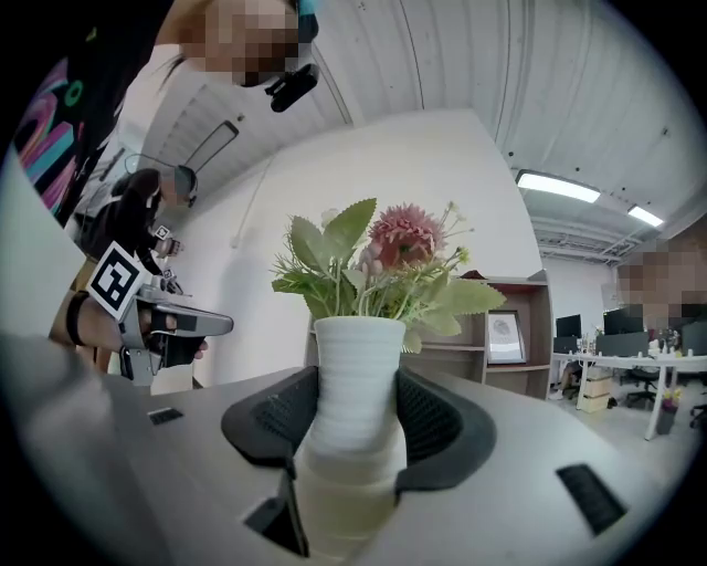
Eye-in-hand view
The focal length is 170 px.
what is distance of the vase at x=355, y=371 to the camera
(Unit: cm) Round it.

Close to 8 centimeters.

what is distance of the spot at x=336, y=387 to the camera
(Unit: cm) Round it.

Close to 9 centimeters.

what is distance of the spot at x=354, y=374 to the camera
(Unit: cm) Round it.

Close to 8 centimeters.

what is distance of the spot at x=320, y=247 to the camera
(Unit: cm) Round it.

Close to 11 centimeters.

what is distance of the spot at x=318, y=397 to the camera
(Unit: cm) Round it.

Close to 9 centimeters.

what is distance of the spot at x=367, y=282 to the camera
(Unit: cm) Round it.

Close to 11 centimeters.

